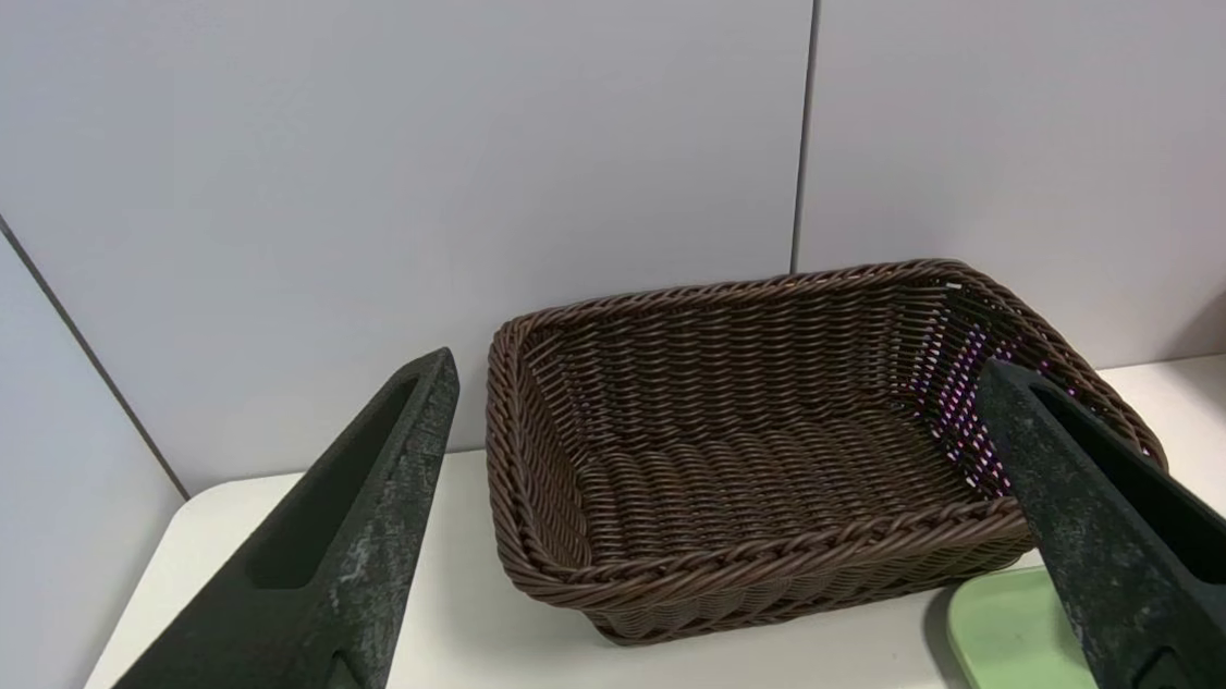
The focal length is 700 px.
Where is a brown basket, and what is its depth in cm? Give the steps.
Pixel: (746, 480)
Edge pixels: (793, 275), (847, 605)
Size in pixels = √((847 − 793)² + (605 − 275)²) = 334 px
Actual size ≈ 18.8 cm
Distance from the camera = focal length × actual size / size in pixels = 700 × 18.8 / 334 = 39.4 cm
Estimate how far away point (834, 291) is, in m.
0.422
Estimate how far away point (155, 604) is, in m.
0.387
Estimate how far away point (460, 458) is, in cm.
46.4
